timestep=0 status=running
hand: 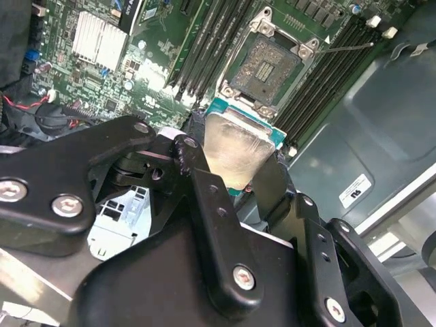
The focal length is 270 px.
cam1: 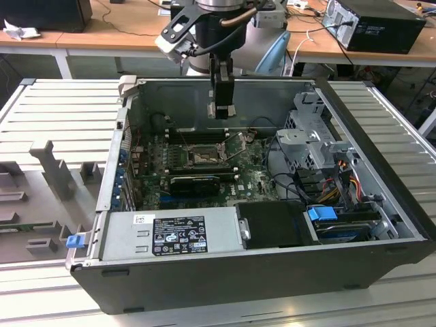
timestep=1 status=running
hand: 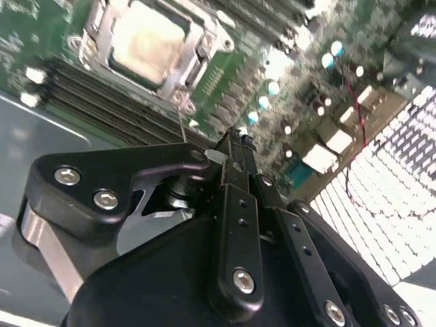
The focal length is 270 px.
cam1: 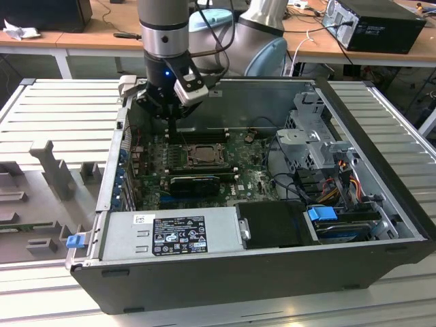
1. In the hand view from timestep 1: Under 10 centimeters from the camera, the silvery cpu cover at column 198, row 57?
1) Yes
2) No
2) No
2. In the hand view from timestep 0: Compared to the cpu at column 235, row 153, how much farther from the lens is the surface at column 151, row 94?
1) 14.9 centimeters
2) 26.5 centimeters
1) 14.9 centimeters
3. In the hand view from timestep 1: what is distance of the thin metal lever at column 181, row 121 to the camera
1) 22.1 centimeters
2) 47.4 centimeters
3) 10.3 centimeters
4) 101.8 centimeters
1) 22.1 centimeters
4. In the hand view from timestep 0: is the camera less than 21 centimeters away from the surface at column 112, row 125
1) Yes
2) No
1) Yes
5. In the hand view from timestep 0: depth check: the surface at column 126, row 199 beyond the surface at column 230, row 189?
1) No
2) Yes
2) Yes
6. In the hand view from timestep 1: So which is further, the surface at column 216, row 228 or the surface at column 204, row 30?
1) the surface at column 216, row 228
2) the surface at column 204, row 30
2) the surface at column 204, row 30
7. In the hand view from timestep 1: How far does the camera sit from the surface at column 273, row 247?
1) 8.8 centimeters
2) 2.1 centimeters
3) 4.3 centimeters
1) 8.8 centimeters
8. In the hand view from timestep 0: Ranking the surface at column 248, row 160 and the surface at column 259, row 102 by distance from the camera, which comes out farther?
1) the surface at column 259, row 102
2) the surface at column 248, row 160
1) the surface at column 259, row 102
